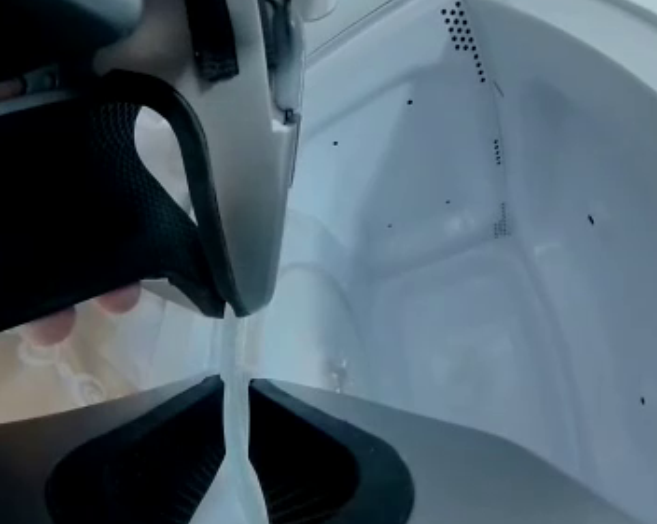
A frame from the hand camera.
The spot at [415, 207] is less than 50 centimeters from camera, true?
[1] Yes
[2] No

1

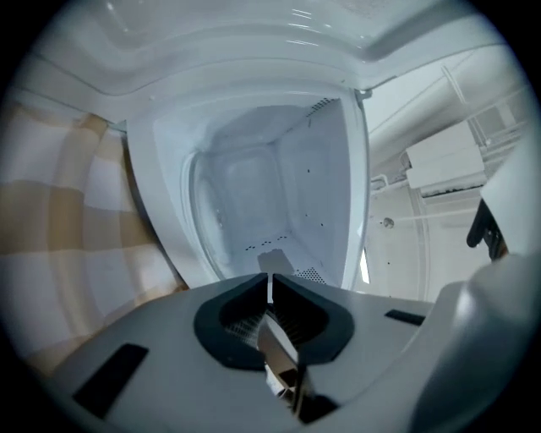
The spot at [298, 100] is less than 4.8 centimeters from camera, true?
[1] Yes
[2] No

2

